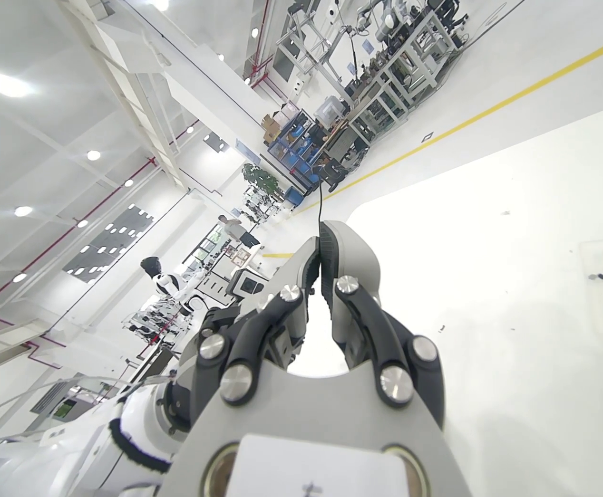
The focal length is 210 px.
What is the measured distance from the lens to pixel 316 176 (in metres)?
5.068

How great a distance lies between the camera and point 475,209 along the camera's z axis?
1.121ft

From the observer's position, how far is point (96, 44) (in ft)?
11.935

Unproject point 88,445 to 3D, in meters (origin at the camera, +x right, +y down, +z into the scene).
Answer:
(-0.218, 0.202, 0.252)

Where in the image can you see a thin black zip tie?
(320, 207)

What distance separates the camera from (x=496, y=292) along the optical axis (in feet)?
0.825

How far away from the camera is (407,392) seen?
64mm

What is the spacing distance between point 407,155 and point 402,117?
1569 millimetres

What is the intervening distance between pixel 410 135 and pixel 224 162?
560.7 cm

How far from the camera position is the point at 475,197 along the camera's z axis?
0.357 metres

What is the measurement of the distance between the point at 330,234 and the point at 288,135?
508.5 centimetres

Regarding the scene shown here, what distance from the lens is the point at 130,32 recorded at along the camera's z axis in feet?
11.212

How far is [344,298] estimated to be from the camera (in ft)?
0.310

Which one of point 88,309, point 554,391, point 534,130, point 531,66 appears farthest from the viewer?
point 88,309

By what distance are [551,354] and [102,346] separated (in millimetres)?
7815

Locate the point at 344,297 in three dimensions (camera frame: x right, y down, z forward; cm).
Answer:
(2.0, 2.1, 9.4)

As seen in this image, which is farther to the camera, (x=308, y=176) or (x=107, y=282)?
(x=107, y=282)

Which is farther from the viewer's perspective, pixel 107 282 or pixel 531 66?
pixel 107 282
